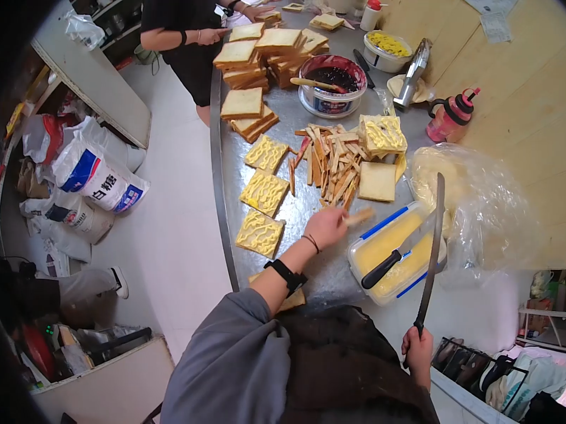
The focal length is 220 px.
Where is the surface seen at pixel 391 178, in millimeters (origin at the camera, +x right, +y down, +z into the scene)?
(307, -99, 559)

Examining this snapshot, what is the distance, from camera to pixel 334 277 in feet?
1.827

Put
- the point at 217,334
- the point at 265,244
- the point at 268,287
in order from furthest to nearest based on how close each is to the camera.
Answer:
1. the point at 265,244
2. the point at 268,287
3. the point at 217,334

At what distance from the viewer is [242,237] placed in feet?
1.827

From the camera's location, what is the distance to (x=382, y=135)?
506 mm

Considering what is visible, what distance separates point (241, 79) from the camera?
59.0cm

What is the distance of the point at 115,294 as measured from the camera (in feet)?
4.046

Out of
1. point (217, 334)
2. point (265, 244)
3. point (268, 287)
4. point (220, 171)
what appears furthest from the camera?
point (220, 171)

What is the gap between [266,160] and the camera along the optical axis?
600mm

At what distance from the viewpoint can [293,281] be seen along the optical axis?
1.455 feet

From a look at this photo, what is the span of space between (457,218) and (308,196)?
40.2 centimetres

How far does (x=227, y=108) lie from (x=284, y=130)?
19.1 centimetres

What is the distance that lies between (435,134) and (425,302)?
1.953 ft

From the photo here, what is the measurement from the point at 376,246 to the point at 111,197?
1558 mm

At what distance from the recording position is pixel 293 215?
597mm

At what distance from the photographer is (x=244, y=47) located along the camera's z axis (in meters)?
0.539

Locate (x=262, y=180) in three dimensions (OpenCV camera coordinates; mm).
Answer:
(-57, -86, 590)

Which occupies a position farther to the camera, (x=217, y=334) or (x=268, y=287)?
(x=268, y=287)

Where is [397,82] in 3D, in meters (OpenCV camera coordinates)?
(0.428, -0.516, 0.650)

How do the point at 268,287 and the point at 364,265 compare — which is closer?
the point at 268,287

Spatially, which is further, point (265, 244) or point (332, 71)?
point (332, 71)

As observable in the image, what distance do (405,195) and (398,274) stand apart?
251 millimetres

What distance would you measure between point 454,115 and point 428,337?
0.618 m
